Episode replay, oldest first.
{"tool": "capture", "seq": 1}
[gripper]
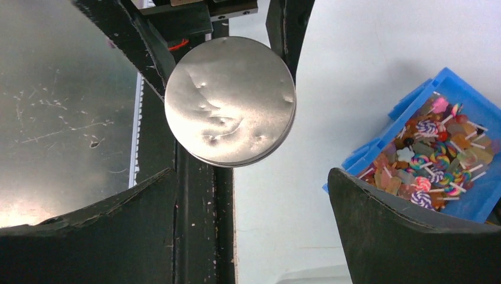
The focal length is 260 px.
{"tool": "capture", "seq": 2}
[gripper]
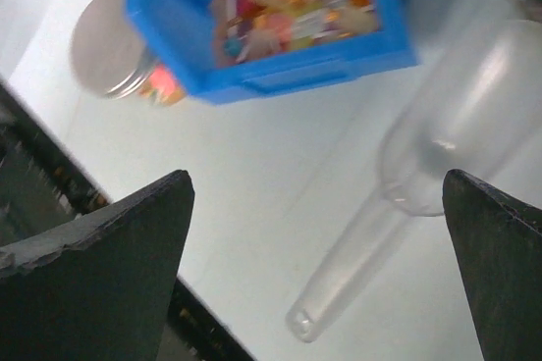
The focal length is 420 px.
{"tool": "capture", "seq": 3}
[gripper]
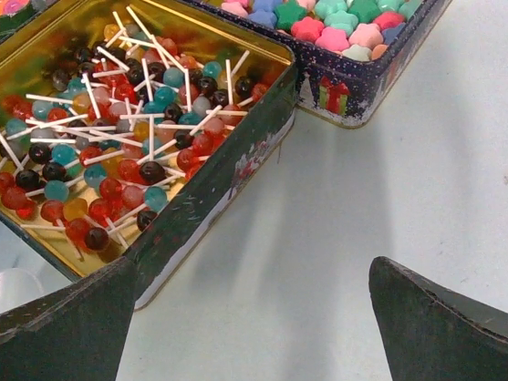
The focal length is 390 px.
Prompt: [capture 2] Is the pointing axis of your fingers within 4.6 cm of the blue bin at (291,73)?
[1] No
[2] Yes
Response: [1] No

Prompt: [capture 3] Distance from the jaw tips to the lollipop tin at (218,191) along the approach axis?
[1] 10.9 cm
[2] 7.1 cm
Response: [2] 7.1 cm

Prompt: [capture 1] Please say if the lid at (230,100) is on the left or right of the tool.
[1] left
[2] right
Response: [1] left

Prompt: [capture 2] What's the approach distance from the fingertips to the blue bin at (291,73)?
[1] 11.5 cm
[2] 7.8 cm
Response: [1] 11.5 cm

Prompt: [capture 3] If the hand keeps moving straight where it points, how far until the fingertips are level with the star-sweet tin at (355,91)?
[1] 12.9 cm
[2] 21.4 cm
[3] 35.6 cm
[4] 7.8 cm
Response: [1] 12.9 cm

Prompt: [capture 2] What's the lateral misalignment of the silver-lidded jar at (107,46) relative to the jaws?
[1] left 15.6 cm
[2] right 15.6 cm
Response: [1] left 15.6 cm

